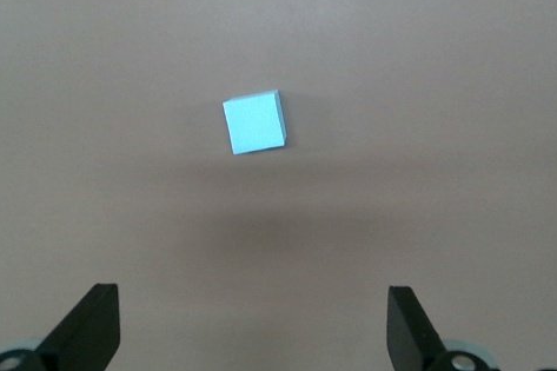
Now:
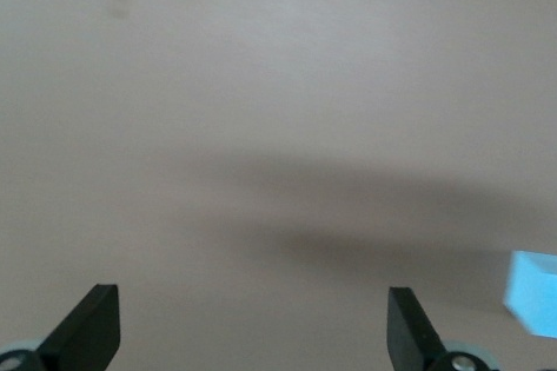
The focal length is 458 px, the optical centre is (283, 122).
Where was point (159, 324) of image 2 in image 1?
[360, 237]
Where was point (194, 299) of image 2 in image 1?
[389, 209]
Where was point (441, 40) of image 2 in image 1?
out of view
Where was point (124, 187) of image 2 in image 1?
[315, 123]
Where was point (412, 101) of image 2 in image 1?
out of view
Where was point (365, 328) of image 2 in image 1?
[540, 205]
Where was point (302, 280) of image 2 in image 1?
[480, 175]
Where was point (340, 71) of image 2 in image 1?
out of view
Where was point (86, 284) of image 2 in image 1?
[291, 215]
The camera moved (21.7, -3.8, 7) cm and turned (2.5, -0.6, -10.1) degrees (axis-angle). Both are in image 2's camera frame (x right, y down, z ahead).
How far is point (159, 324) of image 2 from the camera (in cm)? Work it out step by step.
Same point in image 1: (360, 237)
Lens distortion: small
Without the rotation = (360, 237) rotated by (-2.5, 0.6, 10.1) degrees = (342, 271)
Shift in x = 342 - 159 = 183 px
Pixels from centre = 342 - 283 = 59 px
Depth = (focal length * move right - pixels from centre * move ahead) / shift = (458 * 21.7 - 59 * 7) / 183 = (9938.6 - 413) / 183 = 9525.6 / 183 = 52.1 cm
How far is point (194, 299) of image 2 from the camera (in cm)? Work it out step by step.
Same point in image 1: (389, 209)
Lens distortion: small
Without the rotation = (389, 209) rotated by (-2.5, 0.6, 10.1) degrees = (376, 248)
Shift in x = 376 - 194 = 182 px
Pixels from centre = 376 - 283 = 93 px
Depth = (focal length * move right - pixels from centre * move ahead) / shift = (458 * 21.7 - 93 * 7) / 182 = (9938.6 - 651) / 182 = 9287.6 / 182 = 51.0 cm
